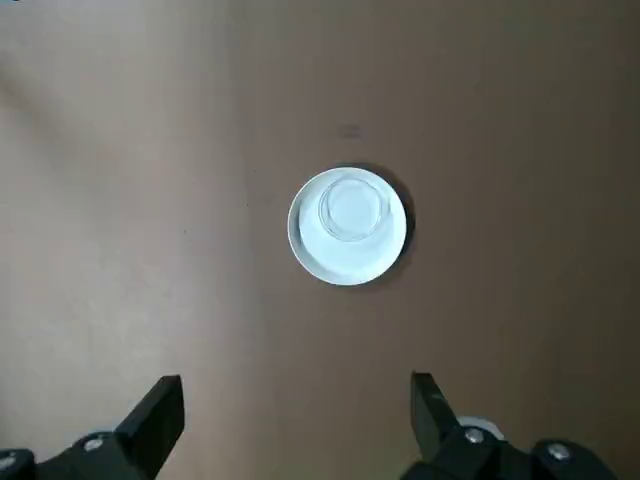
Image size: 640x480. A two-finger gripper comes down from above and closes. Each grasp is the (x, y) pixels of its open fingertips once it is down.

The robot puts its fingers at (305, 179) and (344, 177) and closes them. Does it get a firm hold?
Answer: No

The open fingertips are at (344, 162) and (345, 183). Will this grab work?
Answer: Yes

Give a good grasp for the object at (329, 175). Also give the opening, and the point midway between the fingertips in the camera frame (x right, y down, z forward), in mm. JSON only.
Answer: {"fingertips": [[389, 226], [411, 225]], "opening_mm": 35, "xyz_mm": [124, -25, 612]}

